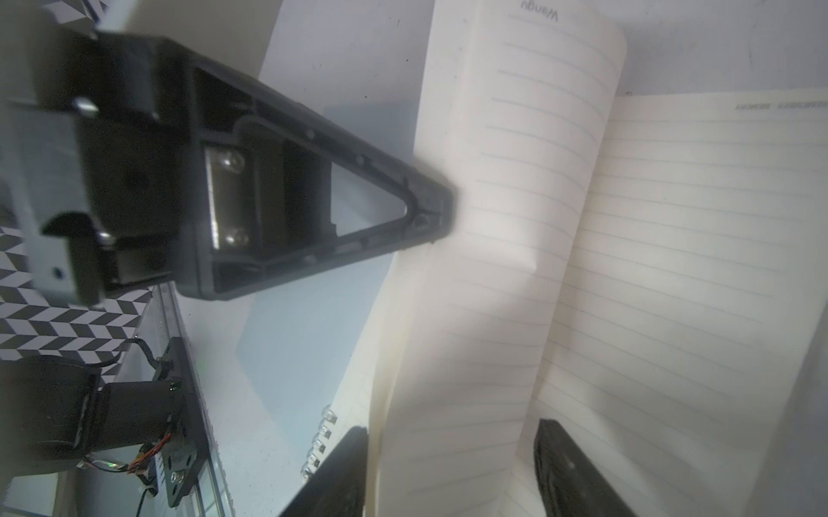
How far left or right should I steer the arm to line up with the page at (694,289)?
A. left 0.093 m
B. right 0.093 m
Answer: B
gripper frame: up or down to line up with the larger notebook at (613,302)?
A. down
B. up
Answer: B
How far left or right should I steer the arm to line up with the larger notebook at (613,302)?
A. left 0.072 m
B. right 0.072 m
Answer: B
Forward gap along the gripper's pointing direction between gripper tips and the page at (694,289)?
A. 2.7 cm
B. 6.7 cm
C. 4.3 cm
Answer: A
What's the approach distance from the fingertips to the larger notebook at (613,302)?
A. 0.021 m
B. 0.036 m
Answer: B
